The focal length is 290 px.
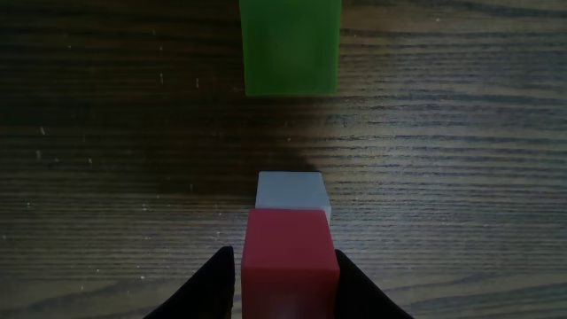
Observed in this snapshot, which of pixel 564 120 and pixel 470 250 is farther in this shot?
pixel 470 250

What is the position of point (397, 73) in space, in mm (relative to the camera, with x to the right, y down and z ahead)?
(44, -32, 104)

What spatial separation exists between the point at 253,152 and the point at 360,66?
5.1cm

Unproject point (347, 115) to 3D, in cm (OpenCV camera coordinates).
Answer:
(2.7, -1.7, 11.0)

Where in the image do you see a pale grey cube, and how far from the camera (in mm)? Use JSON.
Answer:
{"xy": [292, 192], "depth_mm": 105}

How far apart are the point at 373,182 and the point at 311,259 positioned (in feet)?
0.188

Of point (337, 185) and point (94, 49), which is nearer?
point (94, 49)

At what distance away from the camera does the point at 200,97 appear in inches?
4.21

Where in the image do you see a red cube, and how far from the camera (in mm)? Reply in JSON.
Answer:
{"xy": [290, 252], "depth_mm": 79}

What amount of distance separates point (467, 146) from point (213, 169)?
10.4 centimetres

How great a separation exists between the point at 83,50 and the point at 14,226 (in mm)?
91

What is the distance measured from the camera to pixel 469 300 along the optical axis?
150 mm

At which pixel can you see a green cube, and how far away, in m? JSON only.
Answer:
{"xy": [291, 44], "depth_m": 0.074}

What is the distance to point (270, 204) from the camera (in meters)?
0.099

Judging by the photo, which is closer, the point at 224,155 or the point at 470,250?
the point at 224,155

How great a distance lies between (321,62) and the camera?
76mm

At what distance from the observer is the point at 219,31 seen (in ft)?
0.322

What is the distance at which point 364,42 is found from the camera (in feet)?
0.327

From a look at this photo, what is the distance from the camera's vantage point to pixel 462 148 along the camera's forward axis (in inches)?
4.56

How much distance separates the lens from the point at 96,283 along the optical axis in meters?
0.143
